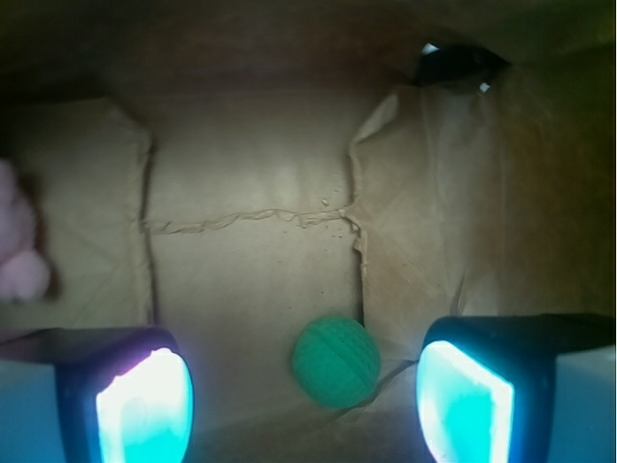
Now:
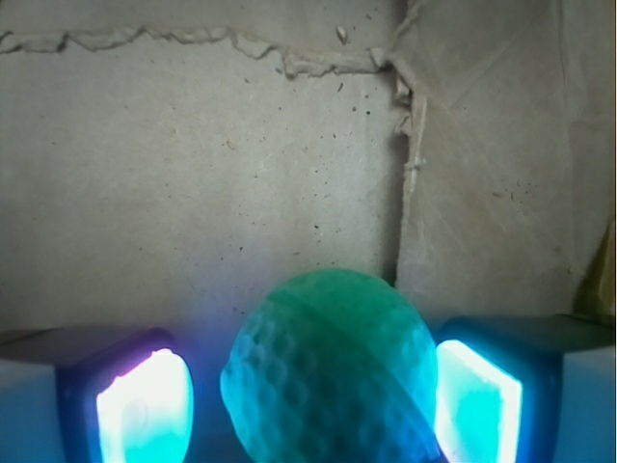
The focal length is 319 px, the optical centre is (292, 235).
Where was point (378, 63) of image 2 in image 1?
[342, 215]
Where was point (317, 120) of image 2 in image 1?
[318, 244]
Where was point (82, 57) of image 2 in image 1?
[211, 232]
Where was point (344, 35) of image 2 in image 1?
[326, 202]
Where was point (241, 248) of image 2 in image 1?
[290, 307]
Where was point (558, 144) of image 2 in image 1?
[434, 234]
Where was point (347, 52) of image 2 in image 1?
[328, 212]
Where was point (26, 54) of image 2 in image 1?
[182, 234]
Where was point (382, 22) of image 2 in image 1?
[342, 192]
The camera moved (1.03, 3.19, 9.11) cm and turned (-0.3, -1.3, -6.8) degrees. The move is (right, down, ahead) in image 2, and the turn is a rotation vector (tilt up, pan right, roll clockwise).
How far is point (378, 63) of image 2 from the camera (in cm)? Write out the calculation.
Match in image 1: (342, 215)
Lens distortion: small
Without the rotation = (342, 215) rotated by (0.3, 1.3, 6.8) degrees = (352, 220)
Parallax in y = 220 - 63 = 157 px
Pixels from centre = 220 - 235 = -15 px
Depth = (focal length * move down - pixels from centre * move ahead) / parallax = (319 * 3.19 - (-15) * 9.11) / 157 = (1017.61 - (-136.65)) / 157 = 1154.26 / 157 = 7.4 cm
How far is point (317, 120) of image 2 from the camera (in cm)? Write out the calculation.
Match in image 1: (318, 244)
Lens distortion: small
Without the rotation = (318, 244) rotated by (0.3, 1.3, 6.8) degrees = (324, 246)
Parallax in y = 246 - 120 = 126 px
Pixels from centre = 246 - 235 = 11 px
Depth = (focal length * move down - pixels from centre * move ahead) / parallax = (319 * 3.19 - 11 * 9.11) / 126 = (1017.61 - 100.21) / 126 = 917.4 / 126 = 7.3 cm
